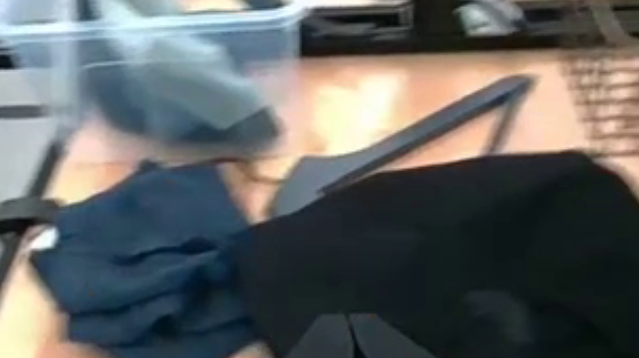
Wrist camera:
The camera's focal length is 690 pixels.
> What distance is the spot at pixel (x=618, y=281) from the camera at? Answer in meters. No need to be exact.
0.42 meters
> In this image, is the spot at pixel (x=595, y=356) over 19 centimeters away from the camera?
yes
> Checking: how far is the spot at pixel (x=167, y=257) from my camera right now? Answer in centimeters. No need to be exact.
47 centimeters
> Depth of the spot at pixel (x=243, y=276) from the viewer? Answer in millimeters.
434 millimeters
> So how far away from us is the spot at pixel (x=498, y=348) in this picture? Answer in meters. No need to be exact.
0.41 meters
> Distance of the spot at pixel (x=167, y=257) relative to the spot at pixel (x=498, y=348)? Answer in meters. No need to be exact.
0.23 meters
